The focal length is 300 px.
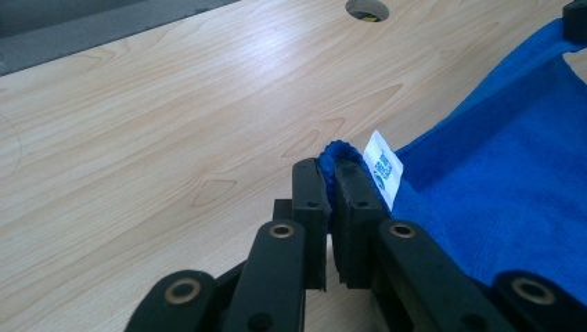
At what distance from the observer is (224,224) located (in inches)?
7.27

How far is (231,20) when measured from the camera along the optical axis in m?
0.300

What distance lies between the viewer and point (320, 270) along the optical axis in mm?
78

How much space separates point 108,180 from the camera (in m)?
0.195

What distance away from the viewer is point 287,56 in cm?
27.6

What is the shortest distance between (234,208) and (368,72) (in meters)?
0.174

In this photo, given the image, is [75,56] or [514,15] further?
[514,15]

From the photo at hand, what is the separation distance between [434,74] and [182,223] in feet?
0.824

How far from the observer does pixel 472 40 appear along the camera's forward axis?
31.4cm

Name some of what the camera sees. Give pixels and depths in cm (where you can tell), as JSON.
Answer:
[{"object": "cloth", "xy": [499, 192], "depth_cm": 19.9}, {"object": "tag", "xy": [382, 168]}]

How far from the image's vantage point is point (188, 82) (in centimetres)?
24.8

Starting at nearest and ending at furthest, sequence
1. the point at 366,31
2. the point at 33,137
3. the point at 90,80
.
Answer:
the point at 33,137 < the point at 90,80 < the point at 366,31

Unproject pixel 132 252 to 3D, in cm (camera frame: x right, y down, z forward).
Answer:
(-9.3, 5.0, 17.1)

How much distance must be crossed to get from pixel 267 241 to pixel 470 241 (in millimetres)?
168

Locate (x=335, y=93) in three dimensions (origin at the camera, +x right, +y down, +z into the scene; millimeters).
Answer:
(35, -62, 255)

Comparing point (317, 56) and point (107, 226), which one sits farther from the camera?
point (317, 56)

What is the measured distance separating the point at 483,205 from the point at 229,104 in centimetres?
19.5

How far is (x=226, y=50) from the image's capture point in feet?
0.900
